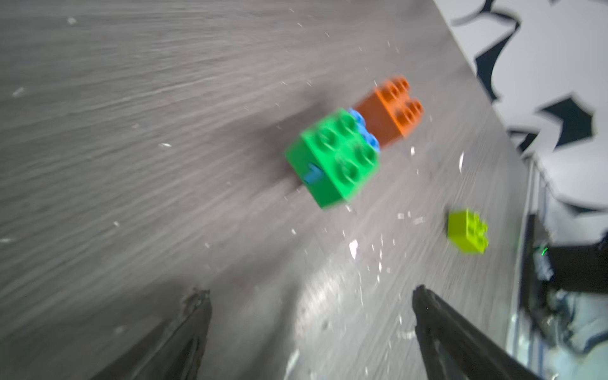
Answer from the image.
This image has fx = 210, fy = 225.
The gap between the jaw tips and the green brick at column 333, row 158 is about six centimetres.
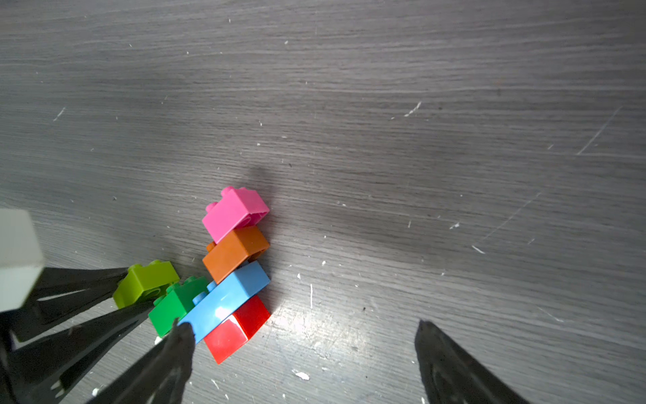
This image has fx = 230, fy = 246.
The gap between the jaw tips and the lime brick at column 145, row 282 is about fifteen centimetres.
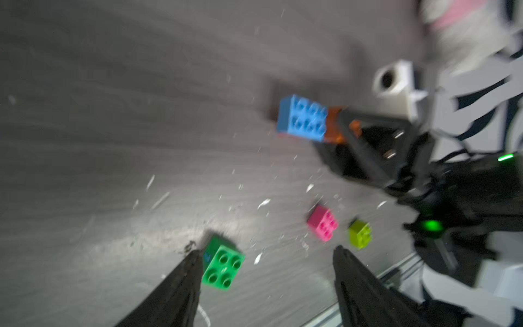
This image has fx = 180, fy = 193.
The gap between the jaw tips and the dark green brick is about eight centimetres.
